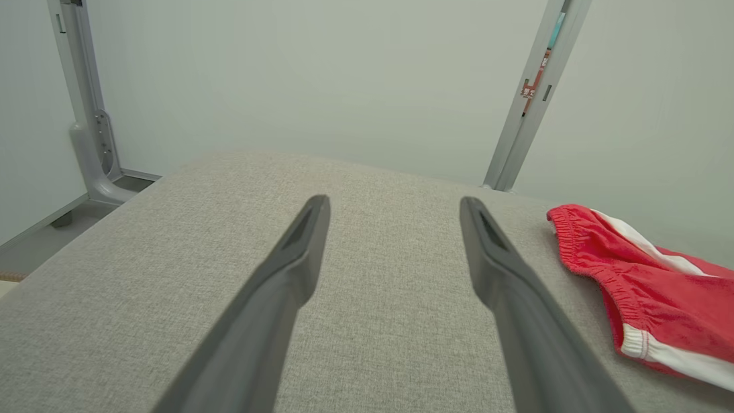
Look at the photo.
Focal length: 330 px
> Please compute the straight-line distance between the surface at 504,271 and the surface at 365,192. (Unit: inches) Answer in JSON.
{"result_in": 13.6}
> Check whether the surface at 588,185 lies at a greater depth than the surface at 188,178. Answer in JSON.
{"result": true}
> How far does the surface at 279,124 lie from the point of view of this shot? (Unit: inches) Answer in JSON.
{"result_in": 31.2}
